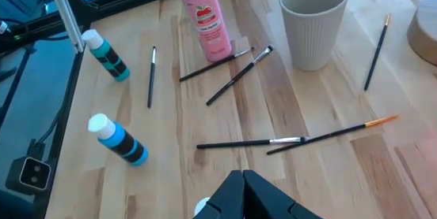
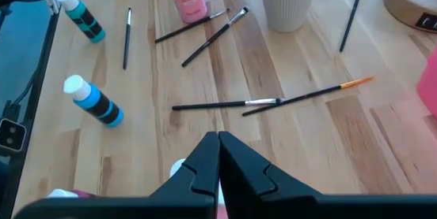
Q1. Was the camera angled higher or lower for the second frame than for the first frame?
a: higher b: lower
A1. b

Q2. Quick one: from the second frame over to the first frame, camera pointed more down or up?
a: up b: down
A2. a

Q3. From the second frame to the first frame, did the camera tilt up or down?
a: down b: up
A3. b

